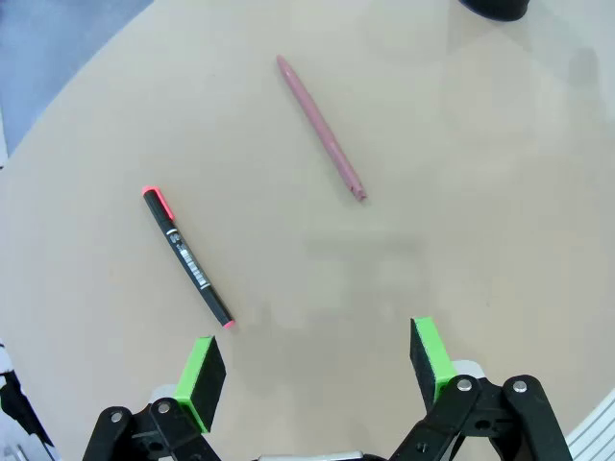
The distance from the camera to the surface at column 273, row 89 is 27.4 cm.
The camera depth at the surface at column 417, row 405 is 23.1 cm.
Taking depth into account, the surface at column 178, row 44 and the surface at column 417, row 405 are 39.1 cm apart.
The distance of the surface at column 264, row 212 from the surface at column 273, row 89 is about 10.6 cm.
Comparing the surface at column 371, row 447 with the surface at column 178, row 44, the nearer to the camera is the surface at column 371, row 447.
The camera's distance to the surface at column 134, row 102 comes out to 30.0 cm.
The z-distance from the camera to the surface at column 264, row 212 is 26.5 cm.
